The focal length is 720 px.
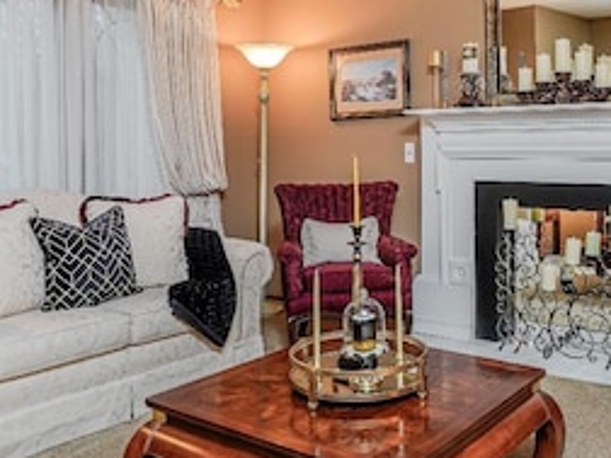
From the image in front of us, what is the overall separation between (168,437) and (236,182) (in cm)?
315

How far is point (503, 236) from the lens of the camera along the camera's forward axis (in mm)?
4174

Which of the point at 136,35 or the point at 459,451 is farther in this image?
the point at 136,35

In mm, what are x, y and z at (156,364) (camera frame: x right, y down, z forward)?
(-640, 589, 3417)

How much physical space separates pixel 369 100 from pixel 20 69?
2.08 metres

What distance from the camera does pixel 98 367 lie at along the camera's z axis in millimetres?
3190

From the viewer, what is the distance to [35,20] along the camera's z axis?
4060mm

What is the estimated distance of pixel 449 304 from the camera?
14.4 feet

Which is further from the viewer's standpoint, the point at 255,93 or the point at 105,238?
the point at 255,93

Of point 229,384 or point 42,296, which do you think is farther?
point 42,296

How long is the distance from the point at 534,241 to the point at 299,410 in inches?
91.5

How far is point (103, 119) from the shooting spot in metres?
4.45

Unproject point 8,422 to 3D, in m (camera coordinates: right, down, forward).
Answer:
(-1.07, 0.69, 2.92)

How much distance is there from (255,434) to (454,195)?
2.58 metres

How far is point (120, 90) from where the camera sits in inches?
178

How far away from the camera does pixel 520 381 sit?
2388 mm

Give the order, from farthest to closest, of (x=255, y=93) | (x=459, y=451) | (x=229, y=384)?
(x=255, y=93), (x=229, y=384), (x=459, y=451)

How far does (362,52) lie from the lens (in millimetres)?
4763

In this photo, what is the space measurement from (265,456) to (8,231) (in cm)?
182

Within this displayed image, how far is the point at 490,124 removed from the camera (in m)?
4.08

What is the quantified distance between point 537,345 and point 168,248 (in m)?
2.09

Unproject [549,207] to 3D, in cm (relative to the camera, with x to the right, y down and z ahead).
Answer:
(140, -13, 397)

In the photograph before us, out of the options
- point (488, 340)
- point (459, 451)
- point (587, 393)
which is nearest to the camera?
point (459, 451)
